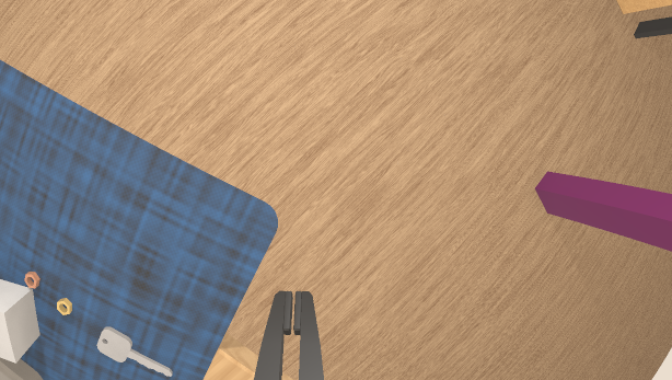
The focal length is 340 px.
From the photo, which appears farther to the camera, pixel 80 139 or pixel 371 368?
pixel 371 368

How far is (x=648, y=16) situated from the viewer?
1.336 m

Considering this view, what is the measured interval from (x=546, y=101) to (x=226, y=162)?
1.184 meters

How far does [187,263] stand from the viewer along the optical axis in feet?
0.603

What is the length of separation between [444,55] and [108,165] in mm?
1055

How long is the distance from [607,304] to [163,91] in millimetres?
2395

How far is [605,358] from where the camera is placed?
167.2cm

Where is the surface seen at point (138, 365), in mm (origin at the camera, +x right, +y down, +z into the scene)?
(-132, 117, 184)

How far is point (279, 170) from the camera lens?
93.4cm

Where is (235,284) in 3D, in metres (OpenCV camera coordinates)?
(-0.059, 0.056, 0.193)

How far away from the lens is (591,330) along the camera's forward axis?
151.6cm

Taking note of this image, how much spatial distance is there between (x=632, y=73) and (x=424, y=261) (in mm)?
1595

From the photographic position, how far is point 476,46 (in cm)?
103.3

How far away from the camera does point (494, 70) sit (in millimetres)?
1064

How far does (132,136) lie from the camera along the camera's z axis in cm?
16.5
